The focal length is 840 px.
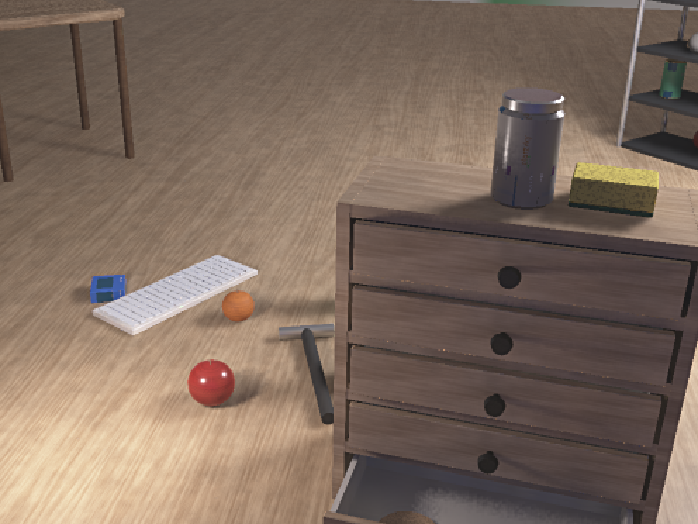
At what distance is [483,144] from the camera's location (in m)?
2.847

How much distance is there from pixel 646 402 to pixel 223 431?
686 mm

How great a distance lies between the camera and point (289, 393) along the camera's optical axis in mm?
1500

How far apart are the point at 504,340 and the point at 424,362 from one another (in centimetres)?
12.4

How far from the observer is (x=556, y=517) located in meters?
1.205

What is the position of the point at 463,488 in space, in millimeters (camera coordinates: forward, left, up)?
(1256, -171, -336)

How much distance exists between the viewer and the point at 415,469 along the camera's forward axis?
1272 millimetres

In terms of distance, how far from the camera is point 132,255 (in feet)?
6.567

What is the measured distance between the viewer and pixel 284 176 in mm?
2520

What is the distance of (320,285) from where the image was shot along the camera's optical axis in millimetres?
1884

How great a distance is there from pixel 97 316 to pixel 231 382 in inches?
17.11

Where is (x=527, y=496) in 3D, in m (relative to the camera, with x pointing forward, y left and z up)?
(1.237, -0.260, -0.343)

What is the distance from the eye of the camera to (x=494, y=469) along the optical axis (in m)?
1.107

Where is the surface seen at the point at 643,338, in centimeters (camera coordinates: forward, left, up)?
(100.4, -35.0, -9.1)

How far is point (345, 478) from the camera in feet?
3.885
